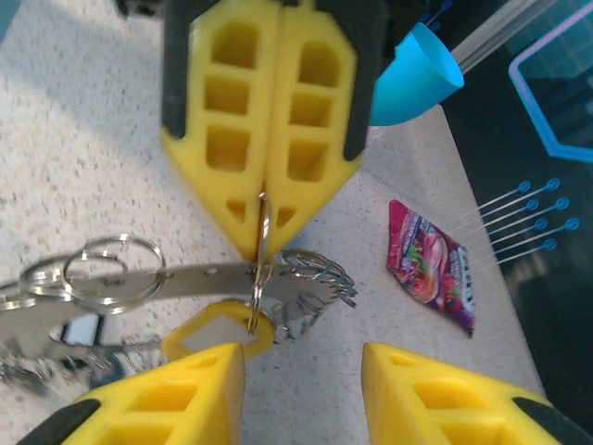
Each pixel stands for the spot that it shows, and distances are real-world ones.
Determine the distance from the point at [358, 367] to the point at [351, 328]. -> 3.7 cm
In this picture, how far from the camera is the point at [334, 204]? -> 42.9 cm
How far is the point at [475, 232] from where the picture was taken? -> 62.7 cm
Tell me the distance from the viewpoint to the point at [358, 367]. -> 34.4 cm
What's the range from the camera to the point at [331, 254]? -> 38.8 cm
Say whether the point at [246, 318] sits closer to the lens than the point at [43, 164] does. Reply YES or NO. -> YES
